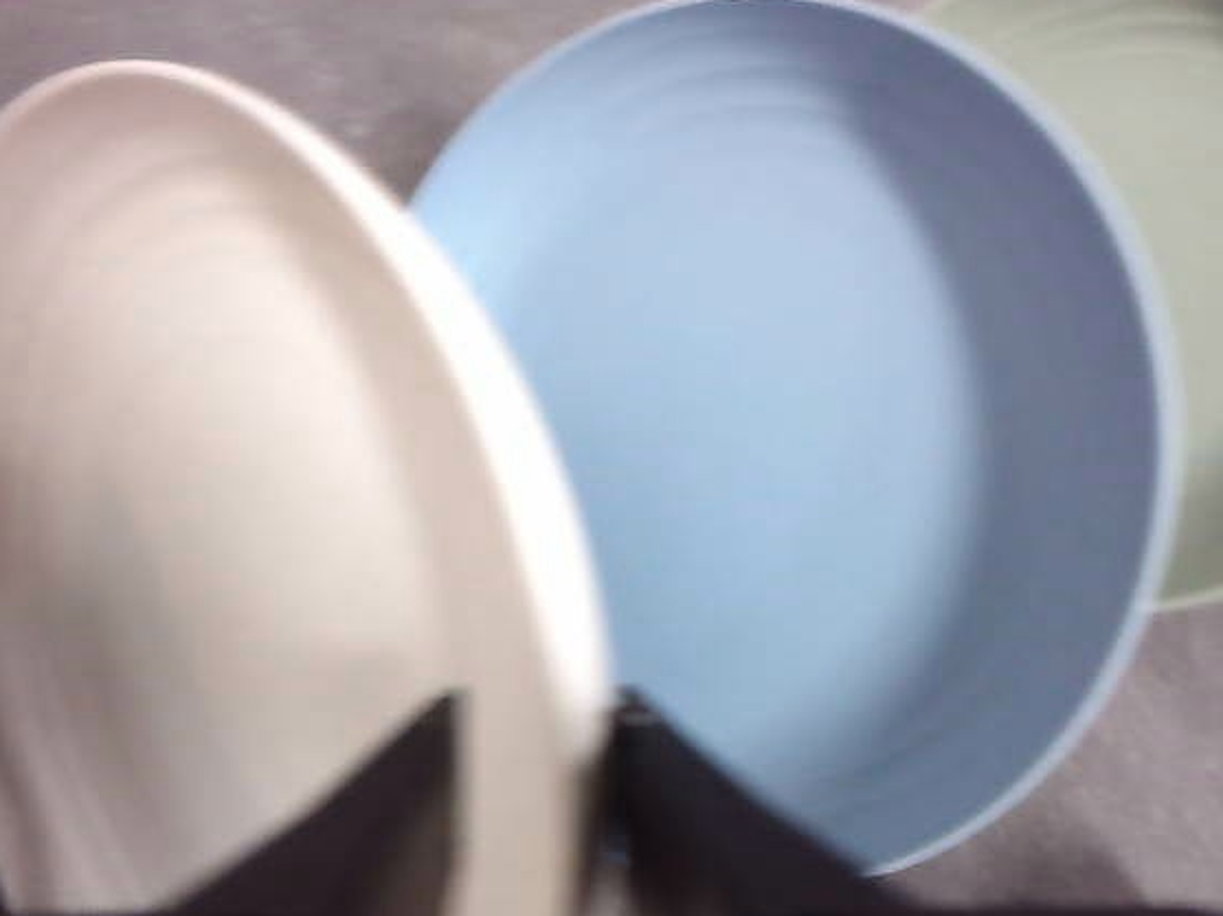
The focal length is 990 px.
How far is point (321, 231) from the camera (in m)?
0.146
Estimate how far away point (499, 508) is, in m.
0.125
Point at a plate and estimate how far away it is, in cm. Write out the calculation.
Position in the image: (820, 299)
Edges: (586, 518), (1148, 273)
Apparent size = sqrt((1148 - 586)^2 + (518 - 273)^2) = 613 px
Physical size: about 13.9 cm
Depth = focal length * physical size / apparent size = 990 * 13.9 / 613 = 22.4 cm
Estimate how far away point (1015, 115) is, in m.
0.178
